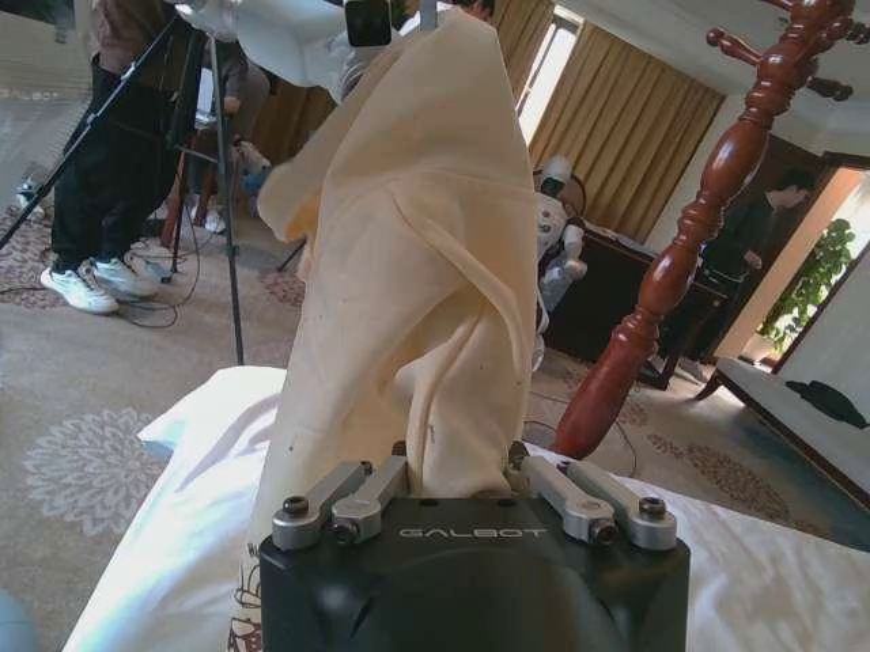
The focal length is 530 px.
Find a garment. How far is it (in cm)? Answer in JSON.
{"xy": [118, 177], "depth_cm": 172.2}
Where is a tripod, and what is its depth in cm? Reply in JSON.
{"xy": [185, 105], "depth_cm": 169.4}
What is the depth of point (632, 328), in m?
1.03
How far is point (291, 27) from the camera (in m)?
0.57
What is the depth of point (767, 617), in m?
0.74
